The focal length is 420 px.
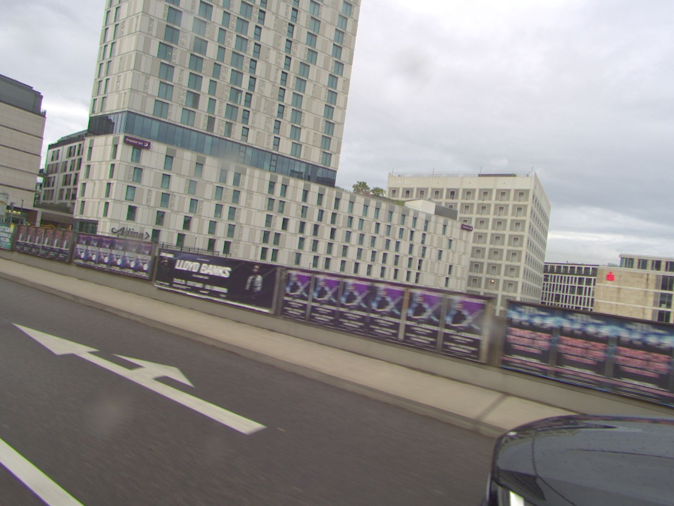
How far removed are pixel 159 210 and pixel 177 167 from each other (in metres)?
7.21

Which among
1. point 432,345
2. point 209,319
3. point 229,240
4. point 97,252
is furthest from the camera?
point 229,240

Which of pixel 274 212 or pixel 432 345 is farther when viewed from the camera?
pixel 274 212

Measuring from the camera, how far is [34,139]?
77943mm

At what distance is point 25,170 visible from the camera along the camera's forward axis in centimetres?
7765

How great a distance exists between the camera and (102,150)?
223 ft

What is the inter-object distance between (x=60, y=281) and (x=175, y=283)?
13.4 feet

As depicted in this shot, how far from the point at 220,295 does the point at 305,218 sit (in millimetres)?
71296

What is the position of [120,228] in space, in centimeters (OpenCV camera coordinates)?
(-3288, -352, 6473)

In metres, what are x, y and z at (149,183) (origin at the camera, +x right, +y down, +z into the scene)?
(-29.29, -10.47, 66.55)

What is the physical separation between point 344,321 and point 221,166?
69.4 meters

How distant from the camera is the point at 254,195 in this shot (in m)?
74.6

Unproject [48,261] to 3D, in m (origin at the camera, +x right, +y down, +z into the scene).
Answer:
(-8.86, 0.27, 13.11)

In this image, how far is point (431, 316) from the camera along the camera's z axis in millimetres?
6108

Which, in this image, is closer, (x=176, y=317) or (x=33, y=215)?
(x=176, y=317)

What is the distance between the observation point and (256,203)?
74.7 meters

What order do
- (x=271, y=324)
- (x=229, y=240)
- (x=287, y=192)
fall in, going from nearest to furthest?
(x=271, y=324), (x=229, y=240), (x=287, y=192)

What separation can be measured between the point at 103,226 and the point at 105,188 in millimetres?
5727

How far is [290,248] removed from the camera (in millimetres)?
77975

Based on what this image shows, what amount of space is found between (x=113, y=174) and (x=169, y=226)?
10.7 meters

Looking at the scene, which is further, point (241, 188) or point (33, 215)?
point (33, 215)

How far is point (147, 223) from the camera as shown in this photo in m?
66.5

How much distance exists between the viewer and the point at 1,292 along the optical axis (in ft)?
30.2
